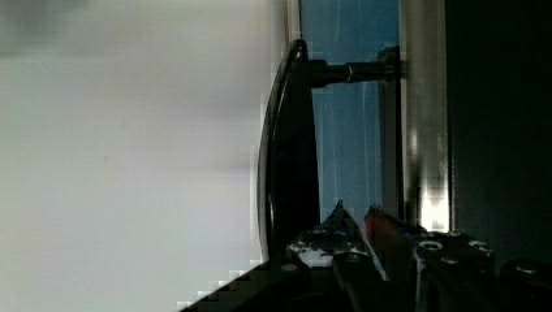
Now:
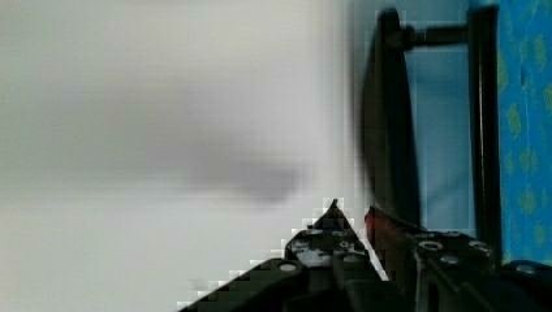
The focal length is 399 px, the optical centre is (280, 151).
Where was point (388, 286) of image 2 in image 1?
on the gripper
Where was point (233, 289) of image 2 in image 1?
on the gripper
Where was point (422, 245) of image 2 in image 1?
on the gripper
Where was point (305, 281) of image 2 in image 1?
on the gripper
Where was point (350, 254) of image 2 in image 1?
on the gripper
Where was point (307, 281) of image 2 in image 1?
on the gripper
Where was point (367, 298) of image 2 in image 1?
on the gripper
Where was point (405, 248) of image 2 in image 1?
on the gripper
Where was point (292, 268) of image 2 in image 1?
on the gripper
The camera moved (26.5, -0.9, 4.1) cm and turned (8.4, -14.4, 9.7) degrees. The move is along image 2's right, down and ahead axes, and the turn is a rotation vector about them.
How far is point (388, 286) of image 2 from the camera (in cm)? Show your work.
In image 1: it moves with the camera, so can't triangulate
Depth by eye ≈ 8.9 cm
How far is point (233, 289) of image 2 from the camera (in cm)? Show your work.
In image 1: it moves with the camera, so can't triangulate
Depth by eye ≈ 9.5 cm
